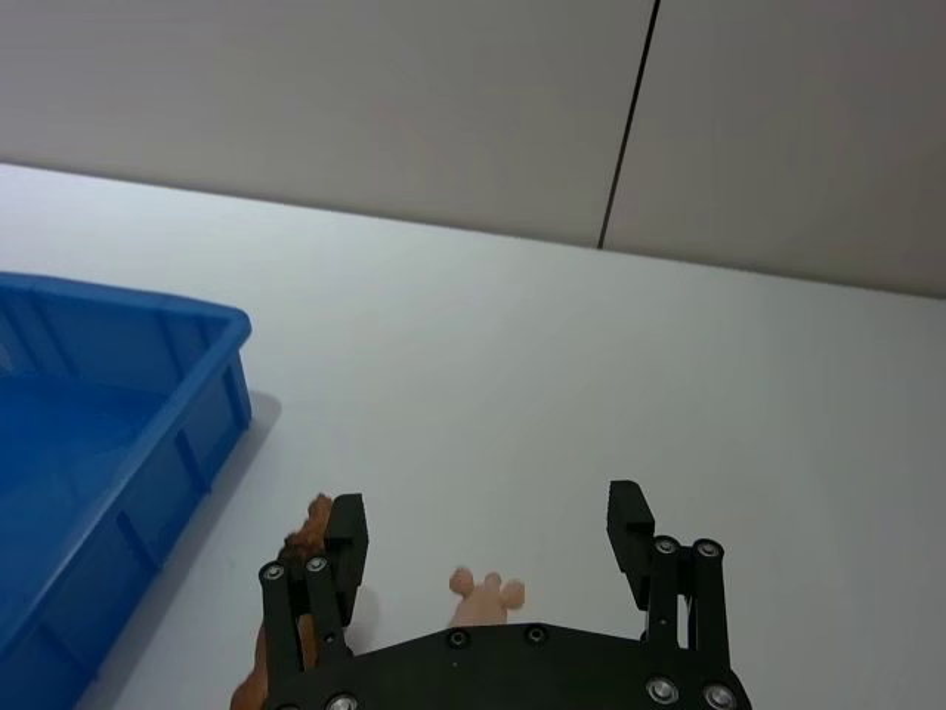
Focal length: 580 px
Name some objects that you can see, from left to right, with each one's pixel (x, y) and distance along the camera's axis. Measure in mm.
- blue plastic bin: [120, 410]; 341 mm
- brown toy animal: [489, 602]; 273 mm

